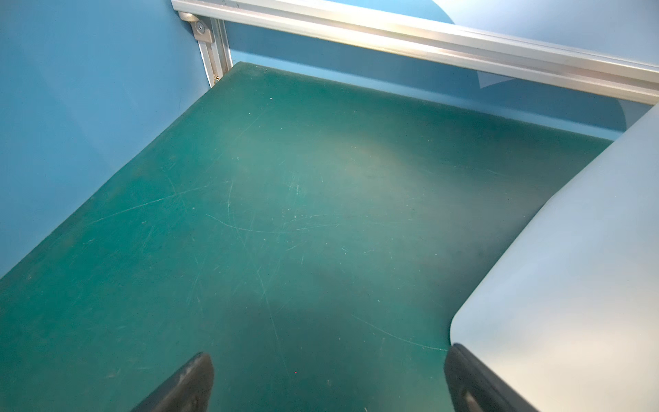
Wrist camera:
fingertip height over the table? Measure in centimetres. 5.9 centimetres.
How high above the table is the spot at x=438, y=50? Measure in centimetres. 6.9 centimetres.
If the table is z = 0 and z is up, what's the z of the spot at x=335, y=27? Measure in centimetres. 7.0 centimetres.
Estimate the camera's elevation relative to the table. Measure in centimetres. 16.4 centimetres.
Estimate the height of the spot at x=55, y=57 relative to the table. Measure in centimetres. 6.3 centimetres.
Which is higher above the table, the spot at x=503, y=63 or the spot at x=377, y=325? The spot at x=503, y=63.
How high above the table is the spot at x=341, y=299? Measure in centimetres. 0.0 centimetres.
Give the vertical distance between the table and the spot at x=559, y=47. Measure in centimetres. 8.2 centimetres.
